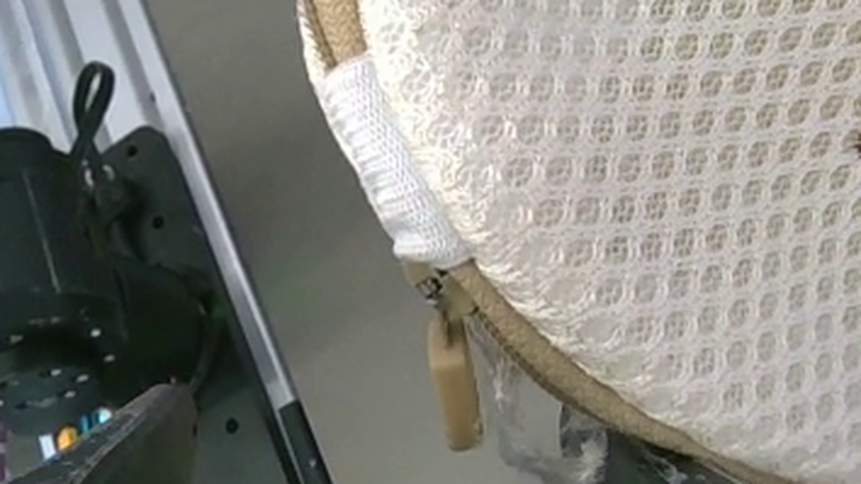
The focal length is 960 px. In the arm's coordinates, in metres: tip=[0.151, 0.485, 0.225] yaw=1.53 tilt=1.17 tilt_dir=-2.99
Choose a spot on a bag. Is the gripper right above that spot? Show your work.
Bag: at (786, 156)
Going straight down, the gripper lands at: (619, 474)
Error right in the image ≈ 0.062 m
Error up in the image ≈ 0.024 m
Image right, in the arm's axes = (cos(yaw), sin(yaw)) = (cos(1.53), sin(1.53)) = (0.041, 0.999)
Image up, in the arm's axes = (-sin(yaw), cos(yaw)) = (-0.999, 0.041)
Move = error right × image right + error up × image up = 0.062 × (0.041, 0.999) + 0.024 × (-0.999, 0.041) = (-0.021, 0.063) m
Target = tip + move = (0.151, 0.485) + (-0.021, 0.063) = (0.130, 0.548) m
Length of the move = √((-0.021)² + 0.063²) = 0.066 m
Lined up (within 0.02 m)? 0.066 ≥ 0.02, so no
